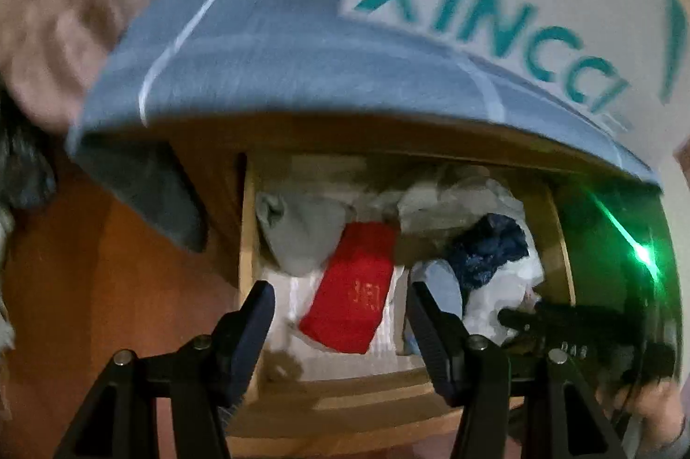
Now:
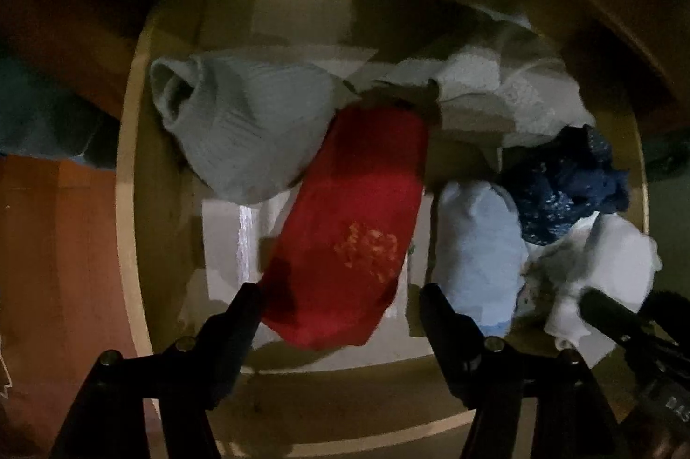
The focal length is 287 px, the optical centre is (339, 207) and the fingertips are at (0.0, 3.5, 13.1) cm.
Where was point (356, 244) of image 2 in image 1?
[359, 290]
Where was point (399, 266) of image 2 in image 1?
[382, 303]
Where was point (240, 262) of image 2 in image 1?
[291, 308]
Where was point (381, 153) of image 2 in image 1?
[369, 245]
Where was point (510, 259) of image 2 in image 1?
[450, 299]
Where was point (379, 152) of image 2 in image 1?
[368, 244]
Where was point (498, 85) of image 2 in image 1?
[436, 202]
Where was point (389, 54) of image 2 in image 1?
[374, 188]
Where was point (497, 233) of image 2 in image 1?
[441, 285]
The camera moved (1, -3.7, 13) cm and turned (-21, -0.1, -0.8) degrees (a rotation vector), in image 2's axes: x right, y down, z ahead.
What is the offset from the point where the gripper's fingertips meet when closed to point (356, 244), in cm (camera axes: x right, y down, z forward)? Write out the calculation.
Match in image 1: (359, 290)
Lens distortion: small
With the camera's turn undone = (359, 290) rotated by (21, 0.1, 0.8) degrees = (358, 183)
Parallax in y = 183 − 244 = -61 px
Pixels from centre = 183 − 207 = -24 px
Depth = (focal length × move down − pixels from centre × move ahead) / parallax = (287 × (-3.7) − (-24) × 13) / (-61) = (-1061.9 − (-312)) / (-61) = -749.9 / (-61) = 12.3 cm
Right of the camera = (x − centre x) × depth / focal length = (356 − 339) × 12.3 / 287 = 0.7 cm
Down from the camera = (y − centre y) × depth / focal length = (244 − 207) × 12.3 / 287 = 1.6 cm
Offset = (right, down, depth) − fingertips = (0.7, 1.6, 12.3) − (0.0, 3.5, 13.1) = (0.7, -1.9, -0.8) cm
Between the fingers? no
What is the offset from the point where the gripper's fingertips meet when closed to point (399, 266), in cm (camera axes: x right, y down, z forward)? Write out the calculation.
Match in image 1: (382, 303)
Lens distortion: too large to triangulate
Depth ≈ 13.9 cm
Right of the camera = (x − centre x) × depth / focal length = (399 − 339) × 13.9 / 287 = 2.9 cm
Down from the camera = (y − centre y) × depth / focal length = (266 − 207) × 13.9 / 287 = 2.9 cm
Offset = (right, down, depth) − fingertips = (2.9, 2.9, 13.9) − (0.0, 3.5, 13.1) = (2.9, -0.6, 0.8) cm
Between the fingers? maybe
